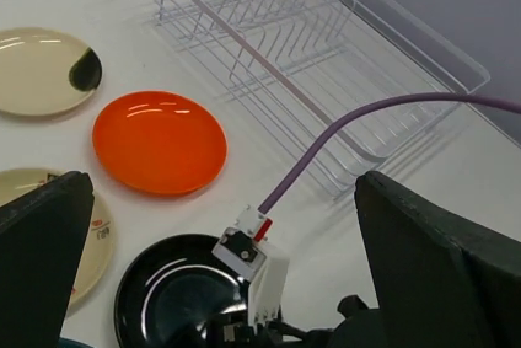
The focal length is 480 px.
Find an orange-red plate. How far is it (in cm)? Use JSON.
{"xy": [157, 140], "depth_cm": 54.9}
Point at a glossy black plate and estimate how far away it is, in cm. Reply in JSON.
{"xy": [177, 284], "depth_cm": 43.7}
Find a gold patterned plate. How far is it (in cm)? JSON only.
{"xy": [26, 71], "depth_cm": 56.2}
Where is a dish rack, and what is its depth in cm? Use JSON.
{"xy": [296, 36], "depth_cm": 79.1}
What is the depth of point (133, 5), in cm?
71.5
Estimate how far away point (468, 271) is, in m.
0.075
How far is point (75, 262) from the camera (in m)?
0.134
